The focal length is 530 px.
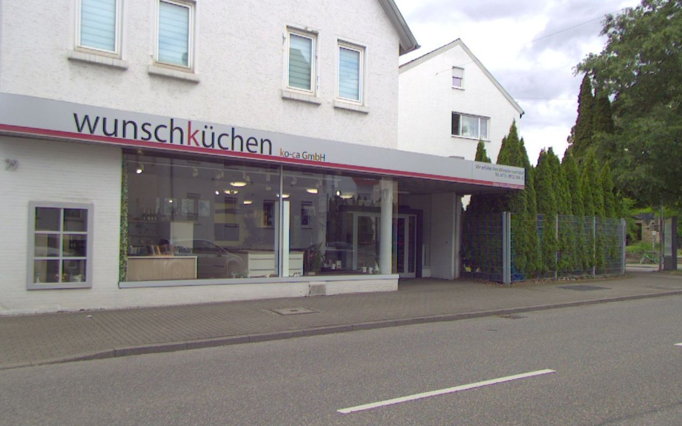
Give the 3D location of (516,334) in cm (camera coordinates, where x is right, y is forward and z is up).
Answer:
(276, 860, -185)

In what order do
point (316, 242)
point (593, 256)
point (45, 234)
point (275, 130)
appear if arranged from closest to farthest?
point (45, 234) < point (275, 130) < point (316, 242) < point (593, 256)

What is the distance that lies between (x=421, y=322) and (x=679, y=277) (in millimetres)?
14506

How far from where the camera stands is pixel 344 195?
77.9 ft

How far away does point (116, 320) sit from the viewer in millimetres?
8361

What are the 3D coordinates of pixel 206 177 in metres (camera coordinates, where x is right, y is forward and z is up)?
(-4.19, 16.25, 1.06)

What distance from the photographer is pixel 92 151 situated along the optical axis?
9.50 m

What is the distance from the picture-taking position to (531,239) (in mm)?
17340

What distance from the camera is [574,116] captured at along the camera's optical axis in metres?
28.5

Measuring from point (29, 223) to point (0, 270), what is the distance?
1054 mm

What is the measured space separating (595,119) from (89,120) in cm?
2568

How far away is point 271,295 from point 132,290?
2.96m

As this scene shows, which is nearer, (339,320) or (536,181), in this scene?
(339,320)

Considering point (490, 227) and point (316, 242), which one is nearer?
point (316, 242)

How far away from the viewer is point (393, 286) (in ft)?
45.1

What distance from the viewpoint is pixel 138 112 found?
31.3 feet

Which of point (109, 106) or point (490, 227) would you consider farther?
point (490, 227)

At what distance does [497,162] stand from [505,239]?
8.20 feet

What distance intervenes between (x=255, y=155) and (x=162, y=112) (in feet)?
6.61

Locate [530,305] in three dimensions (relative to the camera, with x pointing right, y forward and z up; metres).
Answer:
(4.26, 12.40, -2.02)

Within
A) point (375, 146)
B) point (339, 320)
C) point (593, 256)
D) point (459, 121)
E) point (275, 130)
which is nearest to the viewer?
point (339, 320)

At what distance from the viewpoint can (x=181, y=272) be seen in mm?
11094

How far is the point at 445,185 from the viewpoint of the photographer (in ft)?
57.6
